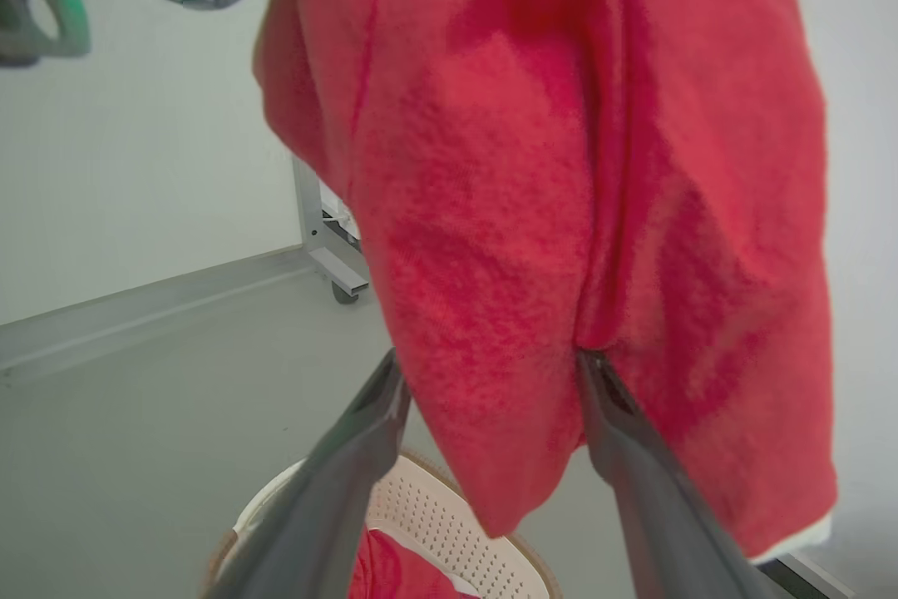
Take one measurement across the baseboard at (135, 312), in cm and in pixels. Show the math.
Actual span ≈ 6.5 cm
Endpoints: (129, 289), (143, 336)
Span in the image = sqrt((143 - 129)^2 + (336 - 289)^2) = 49 px
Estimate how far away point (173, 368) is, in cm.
49.6
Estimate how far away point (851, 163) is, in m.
0.362
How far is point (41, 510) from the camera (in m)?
0.343
